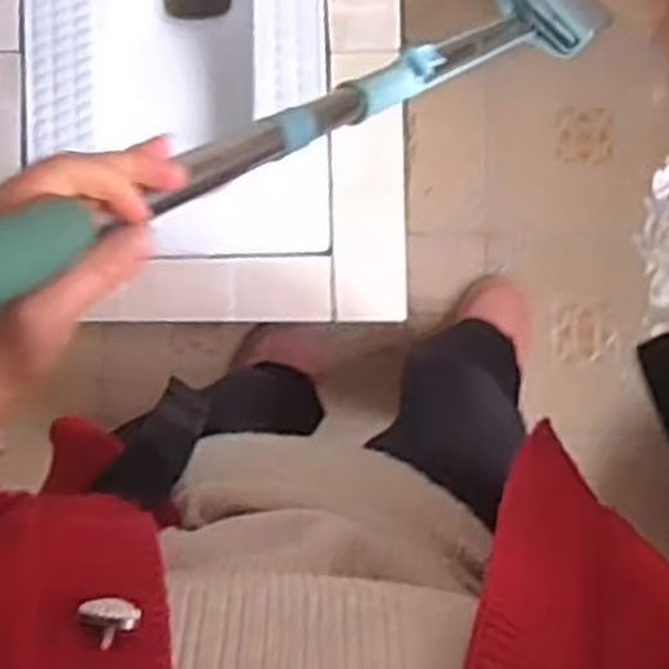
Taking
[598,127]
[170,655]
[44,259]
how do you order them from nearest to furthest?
1. [170,655]
2. [44,259]
3. [598,127]

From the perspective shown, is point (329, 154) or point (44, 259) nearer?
point (44, 259)

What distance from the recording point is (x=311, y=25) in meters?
1.218

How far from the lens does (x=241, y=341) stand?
4.818 ft

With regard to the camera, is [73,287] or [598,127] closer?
[73,287]

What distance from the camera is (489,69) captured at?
1.392 meters

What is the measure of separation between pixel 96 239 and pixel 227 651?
0.570 ft

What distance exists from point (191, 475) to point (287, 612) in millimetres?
222

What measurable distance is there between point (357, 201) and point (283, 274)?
0.141m

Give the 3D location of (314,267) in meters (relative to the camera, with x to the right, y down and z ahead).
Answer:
(-0.028, -0.094, 1.254)

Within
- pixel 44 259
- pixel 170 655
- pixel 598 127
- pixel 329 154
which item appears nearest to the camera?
pixel 170 655

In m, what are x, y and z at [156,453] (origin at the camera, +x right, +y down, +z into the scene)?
(-0.094, 0.060, 0.501)

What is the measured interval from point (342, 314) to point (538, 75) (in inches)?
19.35

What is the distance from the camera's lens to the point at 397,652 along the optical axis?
0.961 ft

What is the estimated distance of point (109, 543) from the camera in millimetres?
310

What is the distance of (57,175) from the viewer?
0.387 meters

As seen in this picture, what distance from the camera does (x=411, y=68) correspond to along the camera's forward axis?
714 mm

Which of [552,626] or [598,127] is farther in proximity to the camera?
[598,127]

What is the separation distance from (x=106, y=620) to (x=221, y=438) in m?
0.284

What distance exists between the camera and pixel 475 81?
4.498 feet

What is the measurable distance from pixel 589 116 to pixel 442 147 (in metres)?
0.230

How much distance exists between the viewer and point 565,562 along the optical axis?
12.96 inches

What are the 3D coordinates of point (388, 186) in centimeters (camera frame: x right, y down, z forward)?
(7.3, -20.4, 124.6)
